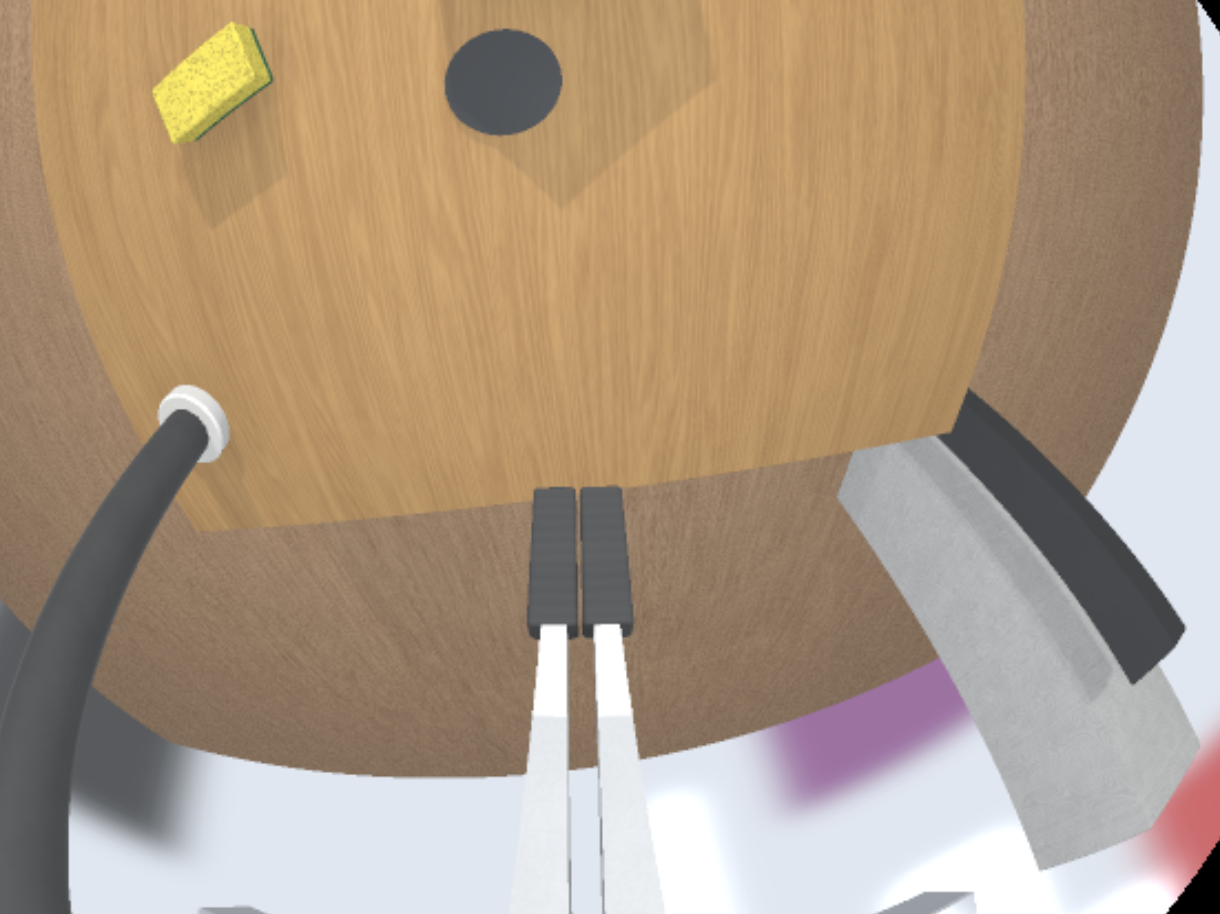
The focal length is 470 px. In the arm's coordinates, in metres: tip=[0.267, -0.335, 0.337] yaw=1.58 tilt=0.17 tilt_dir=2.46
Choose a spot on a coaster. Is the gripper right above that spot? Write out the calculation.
Coaster: pixel (503, 82)
Going straight down, the gripper lands at: (531, 237)
Gap right in the image ≈ -0.016 m
Gap up in the image ≈ 0.127 m
Image right, in the arm's axes = (cos(yaw), sin(yaw)) = (cos(1.58), sin(1.58)) = (-0.009, 1.000)
Image up, in the arm's axes = (-sin(yaw), cos(yaw)) = (-1.000, -0.009)
Move = gap right × image right + gap up × image up = -0.016 × (-0.009, 1.000) + 0.127 × (-1.000, -0.009) = (-0.127, -0.017) m
Goal = tip + move = (0.267, -0.335) + (-0.127, -0.017) = (0.140, -0.352) m
Length of the move = √((-0.127)² + (-0.017)²) = 0.128 m
Lined up (within 0.02 m)? 0.128 ≥ 0.02, so no
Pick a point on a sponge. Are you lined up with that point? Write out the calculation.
Sponge: pixel (211, 82)
Going straight down, the gripper lands at: (531, 237)
Gap right in the image ≈ -0.235 m
Gap up in the image ≈ 0.174 m
Image right, in the arm's axes = (cos(yaw), sin(yaw)) = (cos(1.58), sin(1.58)) = (-0.009, 1.000)
Image up, in the arm's axes = (-sin(yaw), cos(yaw)) = (-1.000, -0.009)
Move = gap right × image right + gap up × image up = -0.235 × (-0.009, 1.000) + 0.174 × (-1.000, -0.009) = (-0.172, -0.237) m
Goal = tip + move = (0.267, -0.335) + (-0.172, -0.237) = (0.095, -0.572) m
Length of the move = √((-0.172)² + (-0.237)²) = 0.293 m
Lined up (within 0.02 m)? 0.293 ≥ 0.02, so no
